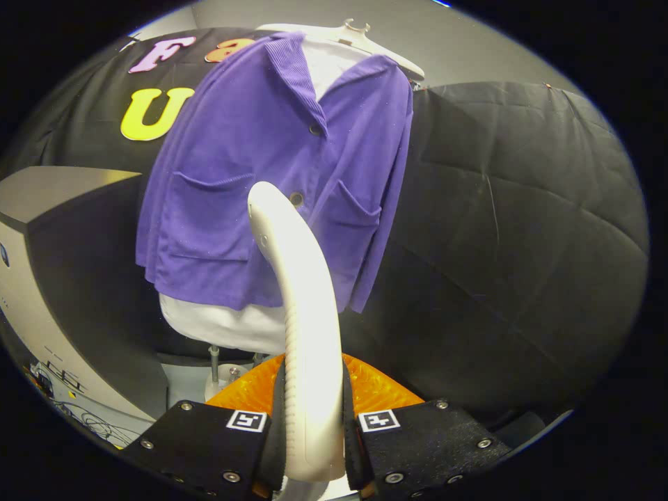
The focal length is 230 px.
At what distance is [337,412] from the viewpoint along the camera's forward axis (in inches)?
3.09

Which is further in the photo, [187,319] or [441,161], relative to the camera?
[441,161]

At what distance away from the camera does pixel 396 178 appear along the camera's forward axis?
1.205ft

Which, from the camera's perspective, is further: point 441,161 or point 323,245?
point 441,161

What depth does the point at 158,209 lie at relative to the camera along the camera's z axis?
0.26 m

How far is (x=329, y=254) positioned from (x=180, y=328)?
33.8 cm

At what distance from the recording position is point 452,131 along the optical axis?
69.3cm

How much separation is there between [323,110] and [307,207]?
17.6cm

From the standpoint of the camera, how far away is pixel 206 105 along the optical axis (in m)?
0.23

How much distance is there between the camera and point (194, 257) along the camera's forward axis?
0.979 feet

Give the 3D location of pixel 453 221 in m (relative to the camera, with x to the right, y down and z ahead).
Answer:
(0.385, -0.108, 0.658)

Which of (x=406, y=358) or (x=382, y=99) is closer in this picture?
(x=382, y=99)

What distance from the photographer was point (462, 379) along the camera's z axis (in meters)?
0.49

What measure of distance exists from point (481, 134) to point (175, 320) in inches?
42.18

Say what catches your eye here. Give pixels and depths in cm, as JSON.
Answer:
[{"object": "garment steamer", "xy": [307, 326], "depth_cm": 10.8}, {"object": "purple corduroy jacket", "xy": [263, 139], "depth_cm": 27.7}, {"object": "white mannequin torso", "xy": [224, 326], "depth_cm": 36.5}]

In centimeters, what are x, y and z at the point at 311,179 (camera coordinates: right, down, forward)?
(-3.0, -11.4, 30.7)

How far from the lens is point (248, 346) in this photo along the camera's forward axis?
40.8 cm

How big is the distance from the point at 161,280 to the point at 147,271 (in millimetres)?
45
